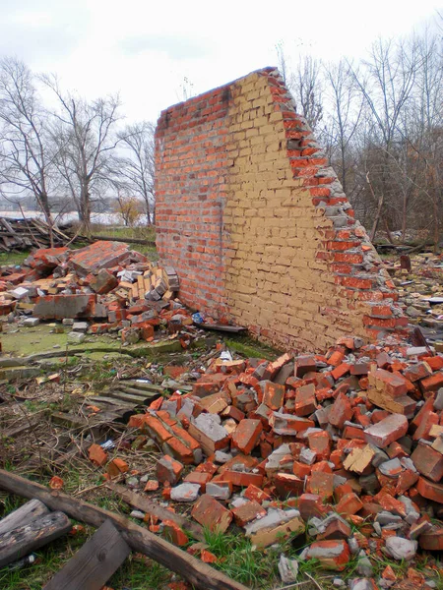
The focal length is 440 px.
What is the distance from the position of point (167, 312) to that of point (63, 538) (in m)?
3.96

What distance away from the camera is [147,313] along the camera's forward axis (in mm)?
6062

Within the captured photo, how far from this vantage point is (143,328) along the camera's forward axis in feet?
18.7

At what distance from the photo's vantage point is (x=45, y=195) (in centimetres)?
2073

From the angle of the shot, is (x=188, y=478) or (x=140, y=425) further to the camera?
(x=140, y=425)

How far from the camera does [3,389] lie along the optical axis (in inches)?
174

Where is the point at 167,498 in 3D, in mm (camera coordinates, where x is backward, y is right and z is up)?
(-2746, -338, -1279)

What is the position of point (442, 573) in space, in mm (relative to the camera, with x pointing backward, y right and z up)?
(-2035, 1031, -1302)

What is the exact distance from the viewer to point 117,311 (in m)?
6.25

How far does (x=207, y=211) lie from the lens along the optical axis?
576 centimetres

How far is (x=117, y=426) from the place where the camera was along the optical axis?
3578 millimetres

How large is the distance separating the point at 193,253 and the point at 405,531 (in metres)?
4.57

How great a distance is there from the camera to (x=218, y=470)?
2959 millimetres

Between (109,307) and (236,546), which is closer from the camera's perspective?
(236,546)

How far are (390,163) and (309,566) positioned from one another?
15.7 metres

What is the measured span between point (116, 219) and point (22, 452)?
88.5 feet

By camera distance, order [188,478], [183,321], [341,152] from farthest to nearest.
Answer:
[341,152], [183,321], [188,478]

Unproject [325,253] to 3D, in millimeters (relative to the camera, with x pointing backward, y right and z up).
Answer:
(-4074, 970, 391)

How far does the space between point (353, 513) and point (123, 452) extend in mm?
1694

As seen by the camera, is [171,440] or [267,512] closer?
[267,512]

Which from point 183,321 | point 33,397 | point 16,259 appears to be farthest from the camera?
point 16,259

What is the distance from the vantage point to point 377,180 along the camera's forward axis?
1639 cm

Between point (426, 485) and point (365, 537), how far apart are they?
0.44 m
